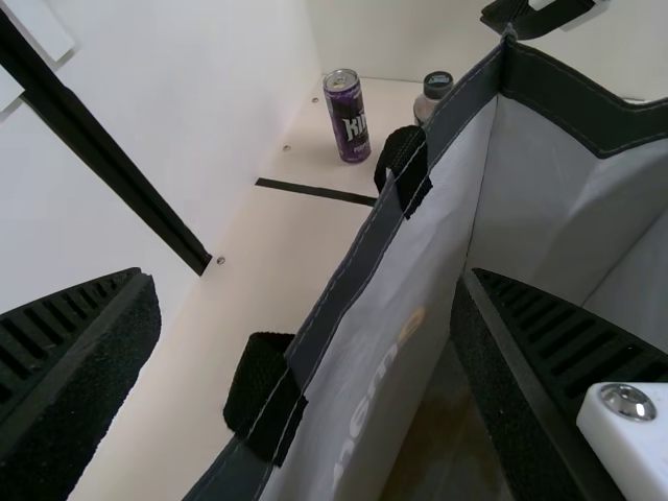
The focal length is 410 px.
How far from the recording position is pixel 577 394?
0.074m

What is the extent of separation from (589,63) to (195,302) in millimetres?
740

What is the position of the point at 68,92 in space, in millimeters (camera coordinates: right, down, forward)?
(-264, -151, 400)

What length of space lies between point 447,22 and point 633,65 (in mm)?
300

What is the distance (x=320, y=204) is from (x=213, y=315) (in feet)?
0.809

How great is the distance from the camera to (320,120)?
79.0 centimetres

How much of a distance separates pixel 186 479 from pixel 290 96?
64.4cm

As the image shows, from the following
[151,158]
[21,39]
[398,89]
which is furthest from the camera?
[398,89]

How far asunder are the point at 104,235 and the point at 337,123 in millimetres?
372

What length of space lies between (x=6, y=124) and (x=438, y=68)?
669mm

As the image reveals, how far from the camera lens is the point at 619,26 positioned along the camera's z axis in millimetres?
601

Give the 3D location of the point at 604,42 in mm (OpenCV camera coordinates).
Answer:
(420, -313, 625)

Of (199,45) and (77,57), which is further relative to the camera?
(199,45)

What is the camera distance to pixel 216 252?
2.193ft

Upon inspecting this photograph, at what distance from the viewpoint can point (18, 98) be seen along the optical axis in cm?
36.7

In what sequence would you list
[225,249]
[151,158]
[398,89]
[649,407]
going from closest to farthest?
[649,407] < [151,158] < [225,249] < [398,89]

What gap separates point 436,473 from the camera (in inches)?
17.67

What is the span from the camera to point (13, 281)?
397 millimetres

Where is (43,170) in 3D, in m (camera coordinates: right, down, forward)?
(-0.288, -0.073, 0.400)

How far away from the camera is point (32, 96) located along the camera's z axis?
37.6 cm

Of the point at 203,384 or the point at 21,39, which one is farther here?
the point at 203,384

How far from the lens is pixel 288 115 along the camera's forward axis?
78.8 cm

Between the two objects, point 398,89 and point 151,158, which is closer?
point 151,158
